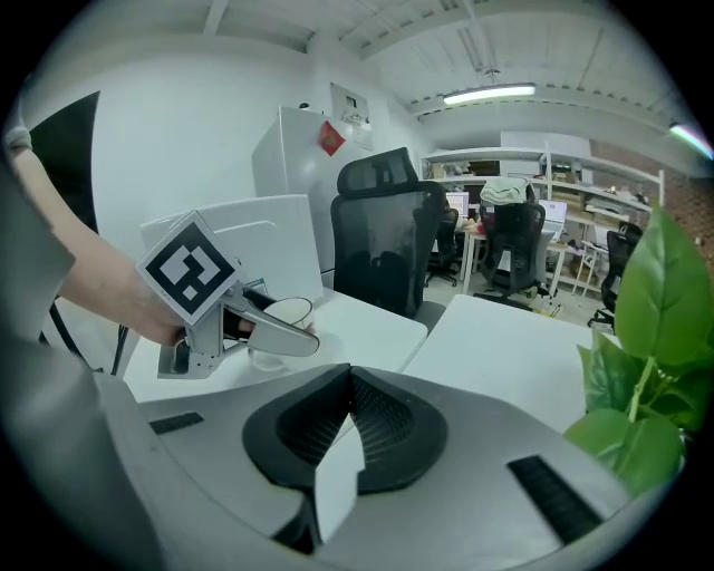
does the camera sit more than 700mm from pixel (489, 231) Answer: yes
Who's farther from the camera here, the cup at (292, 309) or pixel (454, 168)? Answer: pixel (454, 168)
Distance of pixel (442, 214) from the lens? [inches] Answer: roughly 19.8in
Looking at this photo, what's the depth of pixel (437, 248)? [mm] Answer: roughly 1879mm
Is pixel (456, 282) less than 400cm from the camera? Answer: yes
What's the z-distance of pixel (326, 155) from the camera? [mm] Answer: roughly 725mm
